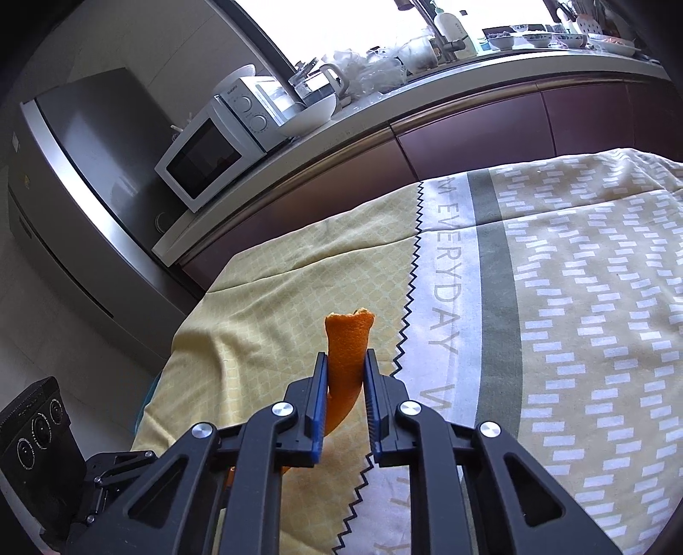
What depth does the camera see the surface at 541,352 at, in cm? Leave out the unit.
10.1

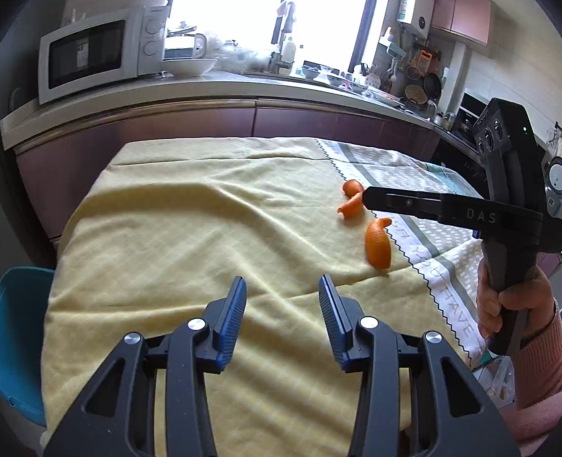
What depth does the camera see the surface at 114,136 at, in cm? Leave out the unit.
39.0

